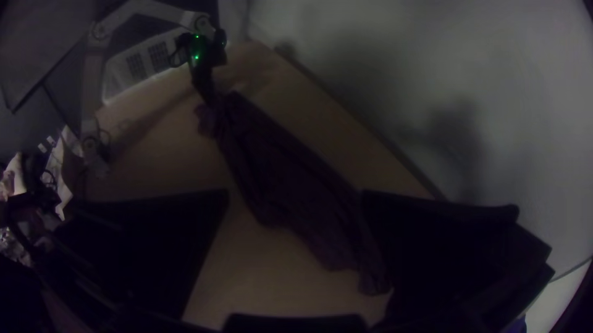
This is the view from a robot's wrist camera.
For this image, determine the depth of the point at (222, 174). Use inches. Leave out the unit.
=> 17.2
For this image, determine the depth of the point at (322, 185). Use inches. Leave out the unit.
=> 17.2
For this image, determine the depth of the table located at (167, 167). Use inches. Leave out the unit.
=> 16.8
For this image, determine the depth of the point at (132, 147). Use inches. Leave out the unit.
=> 17.3
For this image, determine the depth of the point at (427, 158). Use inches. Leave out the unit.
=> 21.9
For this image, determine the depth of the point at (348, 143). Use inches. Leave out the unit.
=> 20.7
